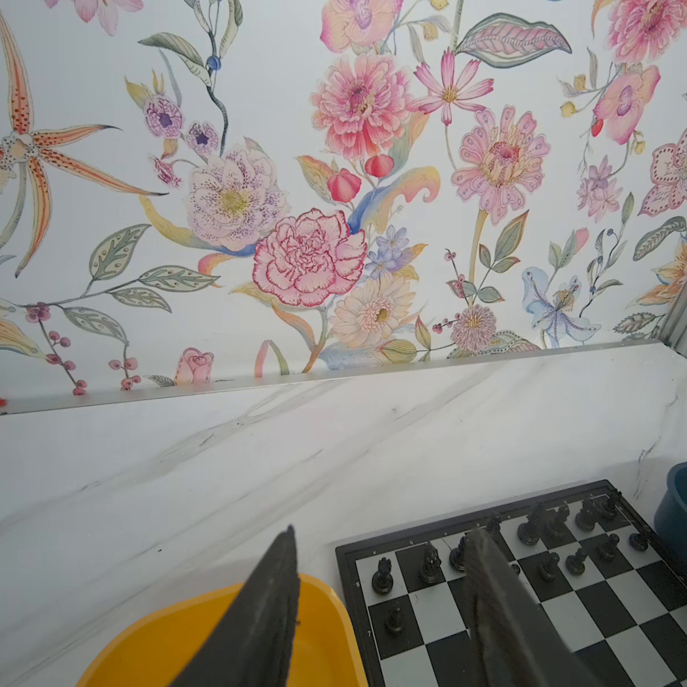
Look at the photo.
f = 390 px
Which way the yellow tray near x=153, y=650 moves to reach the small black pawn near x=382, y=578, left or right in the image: right.
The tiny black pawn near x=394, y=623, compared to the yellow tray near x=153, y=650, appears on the right side in the image.
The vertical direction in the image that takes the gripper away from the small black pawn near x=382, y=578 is up.
